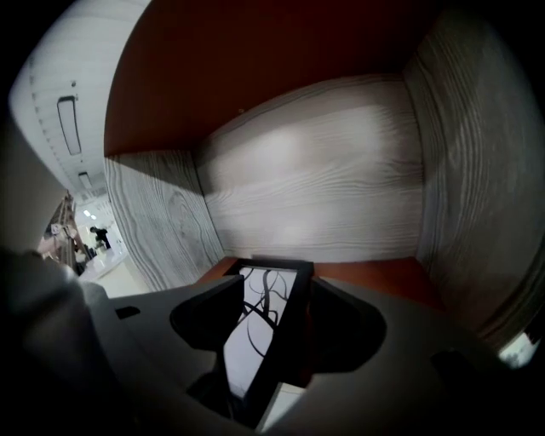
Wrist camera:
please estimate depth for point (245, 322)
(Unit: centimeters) 10.0 cm
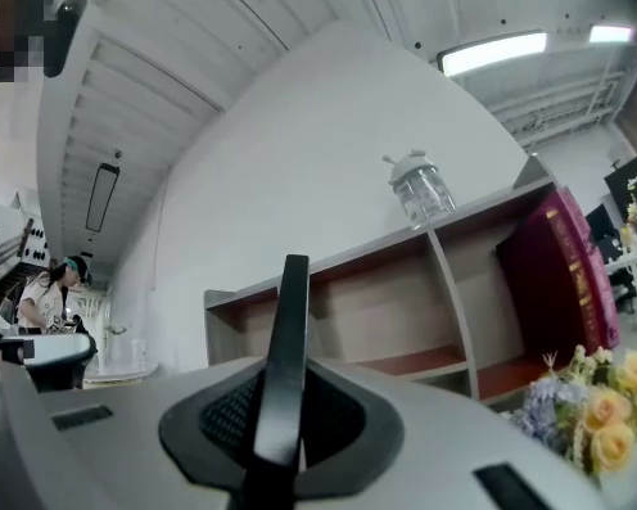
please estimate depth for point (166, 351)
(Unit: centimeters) 86.6 cm
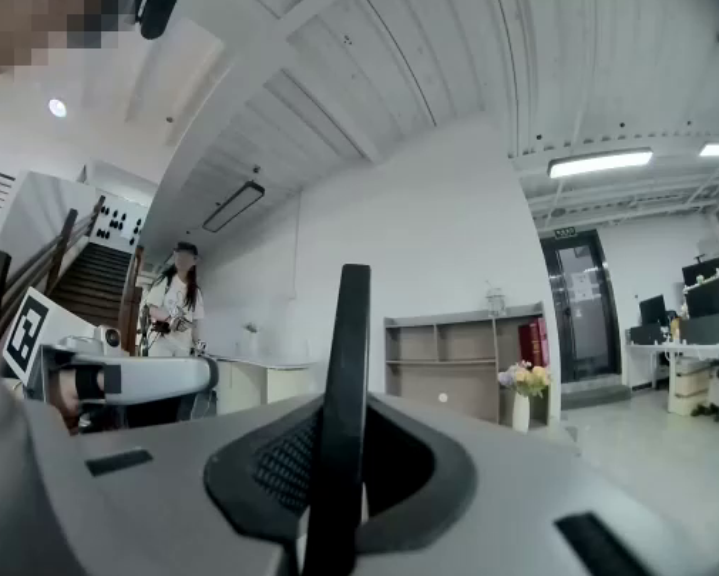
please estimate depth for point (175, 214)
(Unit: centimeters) 250.0 cm
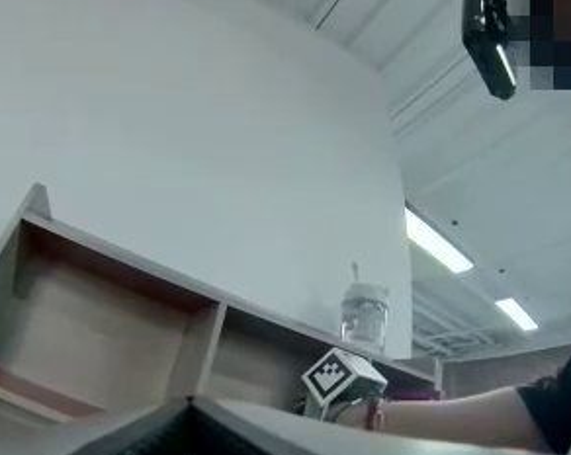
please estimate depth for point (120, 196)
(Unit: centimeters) 49.9 cm
